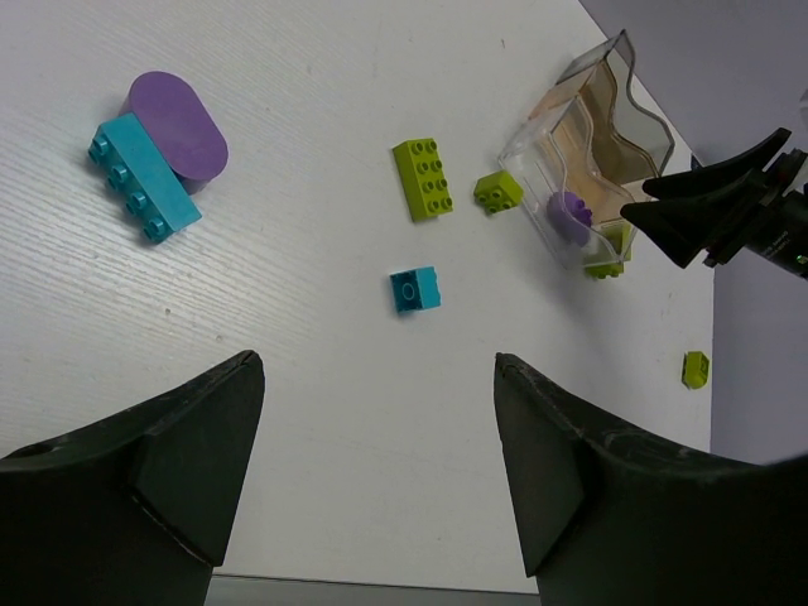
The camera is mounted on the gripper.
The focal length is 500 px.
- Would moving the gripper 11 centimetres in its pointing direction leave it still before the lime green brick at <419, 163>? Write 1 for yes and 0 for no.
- 1
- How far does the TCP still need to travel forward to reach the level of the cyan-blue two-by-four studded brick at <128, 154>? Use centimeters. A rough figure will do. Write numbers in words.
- Fourteen centimetres
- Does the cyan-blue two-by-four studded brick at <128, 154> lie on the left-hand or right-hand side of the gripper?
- Left
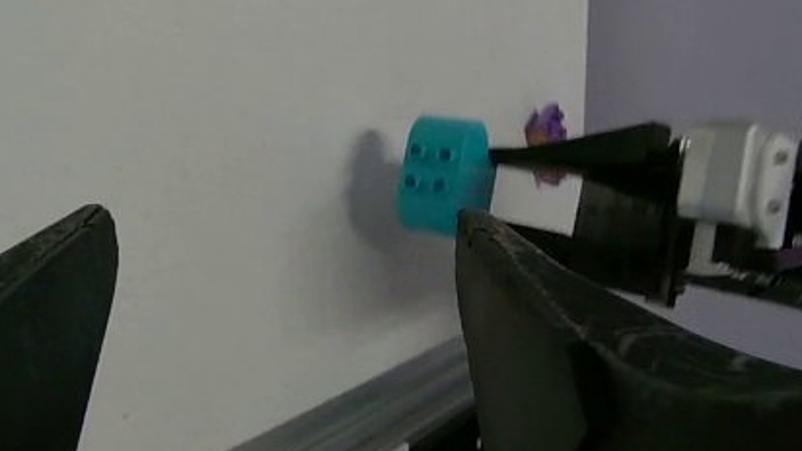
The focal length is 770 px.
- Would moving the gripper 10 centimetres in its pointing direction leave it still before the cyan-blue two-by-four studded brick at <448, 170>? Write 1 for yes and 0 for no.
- 1
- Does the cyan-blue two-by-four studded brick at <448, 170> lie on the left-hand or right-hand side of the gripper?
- Right
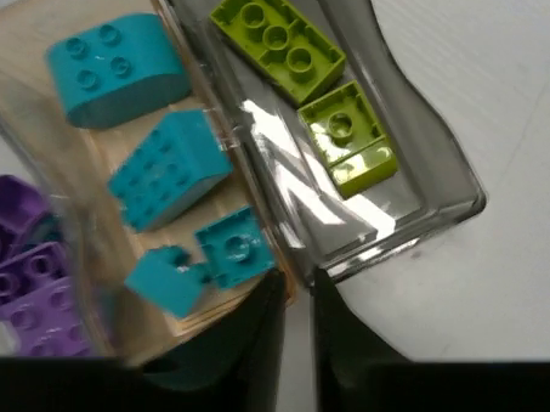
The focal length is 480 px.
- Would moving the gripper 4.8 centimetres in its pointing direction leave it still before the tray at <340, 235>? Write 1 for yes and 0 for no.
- 1
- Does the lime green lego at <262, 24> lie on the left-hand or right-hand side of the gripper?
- Left
